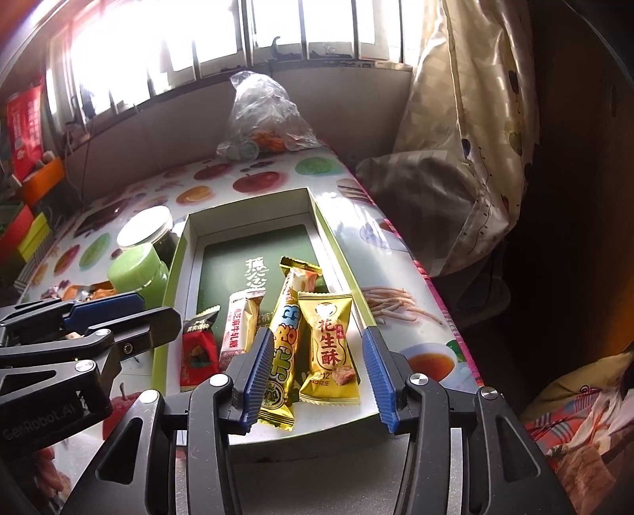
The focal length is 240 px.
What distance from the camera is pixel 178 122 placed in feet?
1.578

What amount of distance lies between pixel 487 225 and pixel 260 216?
1.496 feet

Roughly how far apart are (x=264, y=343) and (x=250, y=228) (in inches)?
7.75

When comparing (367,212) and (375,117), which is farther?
(375,117)

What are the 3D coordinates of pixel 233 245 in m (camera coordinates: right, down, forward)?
(-0.090, -0.026, 0.257)

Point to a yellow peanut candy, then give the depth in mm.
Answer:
(331, 349), 143 mm

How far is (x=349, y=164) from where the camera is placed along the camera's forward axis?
633 millimetres

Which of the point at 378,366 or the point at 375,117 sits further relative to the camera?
the point at 375,117

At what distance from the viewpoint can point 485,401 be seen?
58 millimetres

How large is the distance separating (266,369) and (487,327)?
766mm

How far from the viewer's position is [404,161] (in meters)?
0.515

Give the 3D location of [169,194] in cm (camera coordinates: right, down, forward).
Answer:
(-28.9, -14.9, 40.4)

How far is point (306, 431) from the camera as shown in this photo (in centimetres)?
12.4

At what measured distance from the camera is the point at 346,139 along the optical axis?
602 mm

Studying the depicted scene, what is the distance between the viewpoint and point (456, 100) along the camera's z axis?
0.354 meters

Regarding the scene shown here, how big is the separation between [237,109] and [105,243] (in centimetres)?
35.8

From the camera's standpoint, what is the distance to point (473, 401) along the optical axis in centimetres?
6.4

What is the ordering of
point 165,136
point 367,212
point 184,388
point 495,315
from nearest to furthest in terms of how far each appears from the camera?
point 184,388
point 367,212
point 165,136
point 495,315

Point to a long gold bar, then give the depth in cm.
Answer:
[283, 337], 15.1 cm
